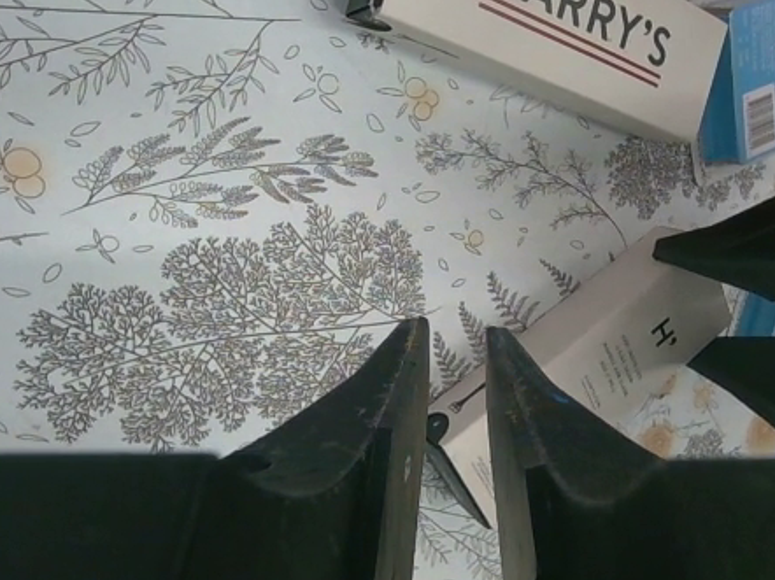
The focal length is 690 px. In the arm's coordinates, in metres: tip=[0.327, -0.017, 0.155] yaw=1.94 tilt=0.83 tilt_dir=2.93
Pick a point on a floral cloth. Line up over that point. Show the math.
Floral cloth: pixel (191, 186)
Where the gripper would land: (276, 235)
Error right in the image ≈ -0.029 m
Error up in the image ≈ 0.021 m
Image right, in the arm's axes = (cos(yaw), sin(yaw)) = (cos(1.94), sin(1.94)) = (-0.361, 0.933)
Image up, in the arm's axes = (-sin(yaw), cos(yaw)) = (-0.933, -0.361)
Move = error right × image right + error up × image up = -0.029 × (-0.361, 0.933) + 0.021 × (-0.933, -0.361) = (-0.009, -0.035) m
Goal = tip + move = (0.327, -0.017) + (-0.009, -0.035) = (0.318, -0.052) m
Length of the move = √((-0.009)² + (-0.035)²) = 0.036 m
Lined up before moving (within 0.02 m)? 0.036 ≥ 0.02, so no
